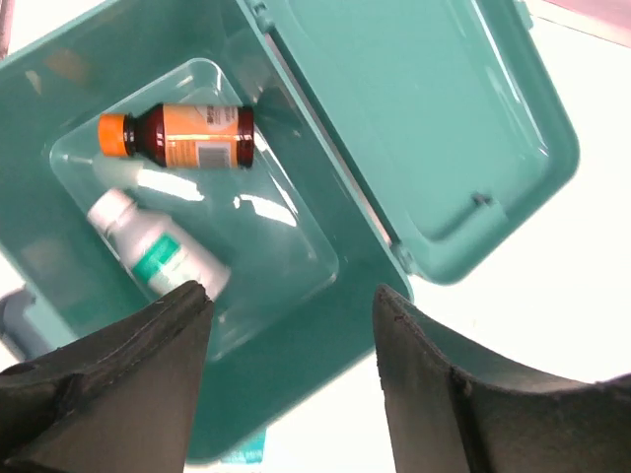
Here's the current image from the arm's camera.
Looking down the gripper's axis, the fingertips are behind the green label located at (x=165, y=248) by 9.1 cm.
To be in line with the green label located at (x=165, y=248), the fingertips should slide 8.7 cm to the left.
